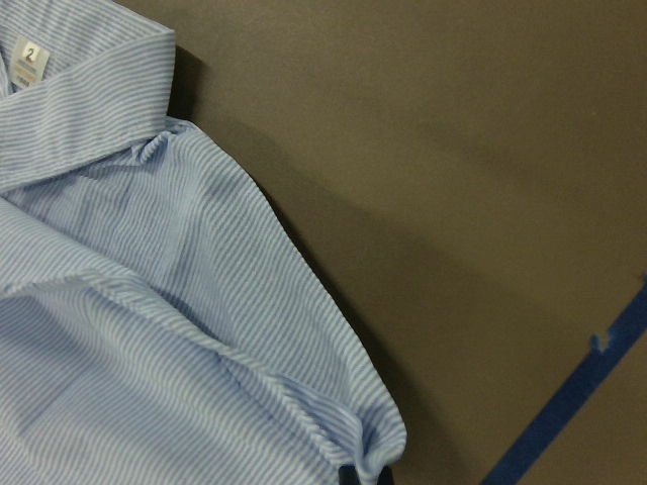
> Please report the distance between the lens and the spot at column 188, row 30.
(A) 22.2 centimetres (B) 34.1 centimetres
(A) 22.2 centimetres
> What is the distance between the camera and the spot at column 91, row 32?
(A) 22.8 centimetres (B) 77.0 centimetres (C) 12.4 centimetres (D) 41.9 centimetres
(A) 22.8 centimetres
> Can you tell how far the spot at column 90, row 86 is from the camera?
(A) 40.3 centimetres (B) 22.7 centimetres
(B) 22.7 centimetres
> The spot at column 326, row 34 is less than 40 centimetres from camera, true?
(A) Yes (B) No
(A) Yes
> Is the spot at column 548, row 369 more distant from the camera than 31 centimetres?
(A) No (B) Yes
(A) No
